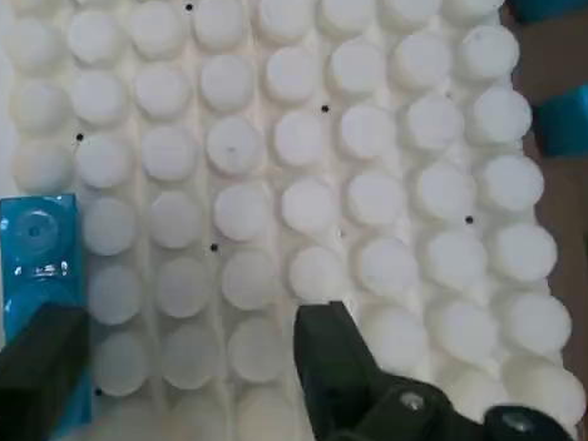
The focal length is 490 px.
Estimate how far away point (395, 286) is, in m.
0.218
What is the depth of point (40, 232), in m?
0.191
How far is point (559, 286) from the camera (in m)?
0.251
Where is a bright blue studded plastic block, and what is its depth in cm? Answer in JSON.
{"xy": [579, 123], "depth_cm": 23.1}
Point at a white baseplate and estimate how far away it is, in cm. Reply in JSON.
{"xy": [435, 252], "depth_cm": 22.1}
